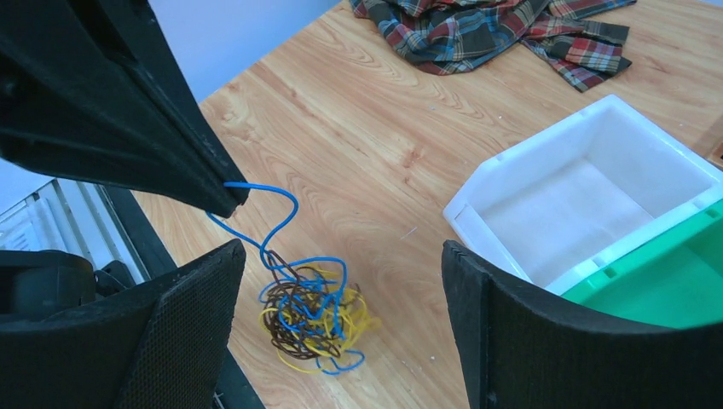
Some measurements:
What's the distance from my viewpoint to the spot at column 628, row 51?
roughly 45.0 cm
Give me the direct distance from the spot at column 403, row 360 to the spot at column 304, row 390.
roughly 9.3 cm
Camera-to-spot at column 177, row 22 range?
roughly 51.0 cm
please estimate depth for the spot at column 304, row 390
roughly 32.8 cm
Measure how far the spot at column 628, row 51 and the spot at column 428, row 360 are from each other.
roughly 44.5 cm
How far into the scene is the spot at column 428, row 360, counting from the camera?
roughly 32.2 cm
